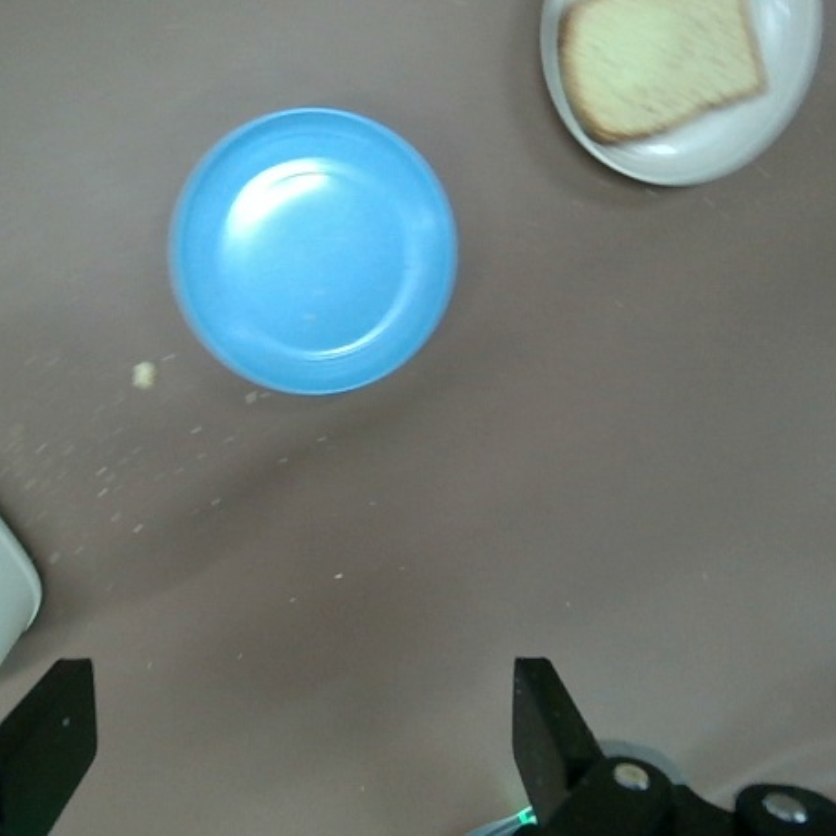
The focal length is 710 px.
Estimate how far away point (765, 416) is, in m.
0.60
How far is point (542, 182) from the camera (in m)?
0.53
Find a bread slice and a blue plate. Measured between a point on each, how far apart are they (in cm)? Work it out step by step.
Bread slice: pixel (657, 48), depth ≈ 49.7 cm
Blue plate: pixel (311, 227), depth ≈ 51.3 cm
Gap in the image plane ≈ 27.4 cm
Depth gap = 51.3 - 49.7 = 1.6 cm
Total distance = √(gap in the image plane² + depth gap²) = √(27.4² + 1.6²) = 27.4 cm
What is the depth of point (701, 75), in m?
0.50
